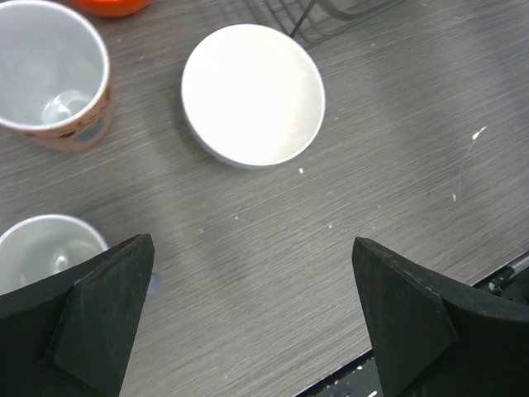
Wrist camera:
In the camera image, with column numbers increasing leftward, does the mug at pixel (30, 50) have a larger or smaller column number than the gripper?
Options: smaller | larger
Answer: larger
If one arm comes in from the left edge of the photo and another from the right, which arm is nearer to the mug, left or right?
Options: left | right
Answer: left
